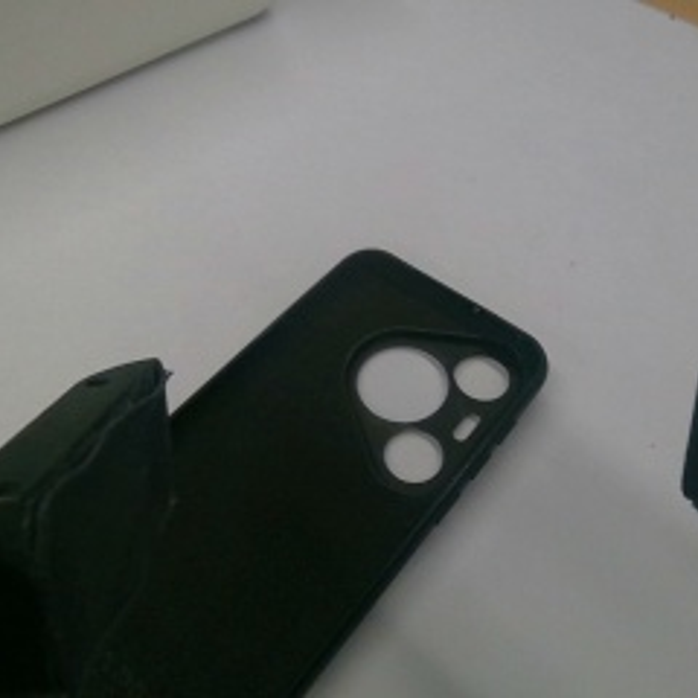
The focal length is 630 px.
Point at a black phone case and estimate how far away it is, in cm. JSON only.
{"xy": [292, 530], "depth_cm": 17.3}
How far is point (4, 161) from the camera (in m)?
0.261
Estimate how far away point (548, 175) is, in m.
0.258
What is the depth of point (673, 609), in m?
0.164
